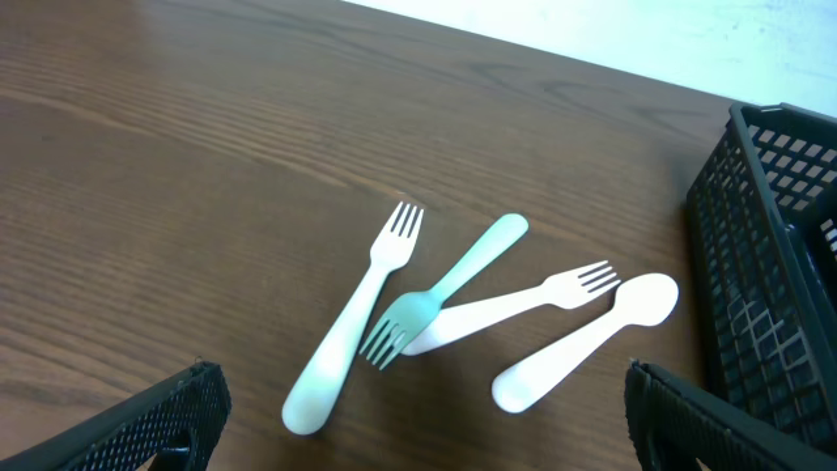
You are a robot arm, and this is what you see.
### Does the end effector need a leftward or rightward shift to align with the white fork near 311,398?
Left

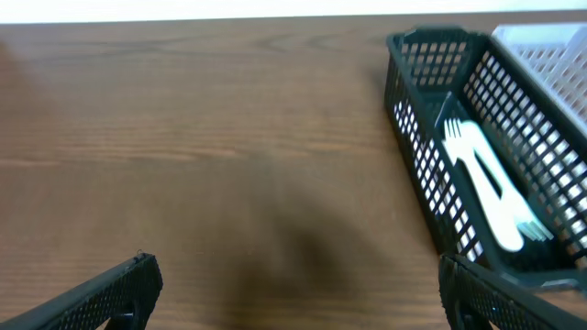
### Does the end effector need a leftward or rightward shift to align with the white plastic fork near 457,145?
Right

